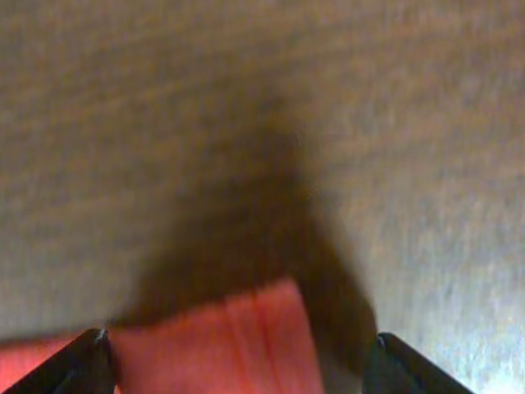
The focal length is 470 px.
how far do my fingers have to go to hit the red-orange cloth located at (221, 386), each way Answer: 3 mm left / 11 mm down / 2 mm forward
